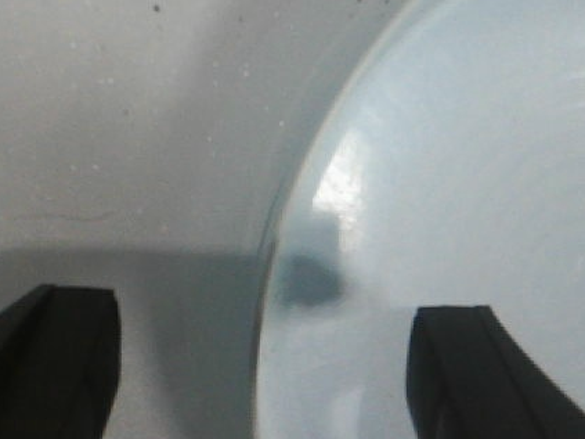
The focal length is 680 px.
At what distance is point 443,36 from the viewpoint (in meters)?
0.14

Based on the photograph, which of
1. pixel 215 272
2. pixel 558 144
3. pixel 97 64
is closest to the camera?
pixel 97 64

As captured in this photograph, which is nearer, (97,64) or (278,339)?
(97,64)

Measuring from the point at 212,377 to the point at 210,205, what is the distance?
0.04 meters

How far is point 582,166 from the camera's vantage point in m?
0.16

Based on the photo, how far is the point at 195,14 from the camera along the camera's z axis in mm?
119

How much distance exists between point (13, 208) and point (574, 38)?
0.12 meters

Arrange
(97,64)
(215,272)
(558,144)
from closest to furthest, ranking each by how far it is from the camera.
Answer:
(97,64)
(215,272)
(558,144)

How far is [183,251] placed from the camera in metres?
0.13

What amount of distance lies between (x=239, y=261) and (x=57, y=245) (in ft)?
0.12

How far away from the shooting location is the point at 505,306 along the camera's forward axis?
16.6 centimetres

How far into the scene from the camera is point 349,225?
0.465ft

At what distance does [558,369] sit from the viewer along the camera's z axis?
179mm

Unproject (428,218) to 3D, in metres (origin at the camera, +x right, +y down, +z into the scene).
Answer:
(0.030, 0.000, 0.149)

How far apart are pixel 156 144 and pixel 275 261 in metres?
0.03

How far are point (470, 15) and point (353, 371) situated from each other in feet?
0.26

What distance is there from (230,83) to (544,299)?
0.320 ft

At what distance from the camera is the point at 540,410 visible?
8.7 cm

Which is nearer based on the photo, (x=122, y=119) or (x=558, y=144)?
(x=122, y=119)

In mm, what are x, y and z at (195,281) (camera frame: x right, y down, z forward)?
(-19, 12, 134)

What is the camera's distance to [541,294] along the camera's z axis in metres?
0.17

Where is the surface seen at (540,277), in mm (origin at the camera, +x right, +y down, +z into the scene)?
(60, 14, 168)
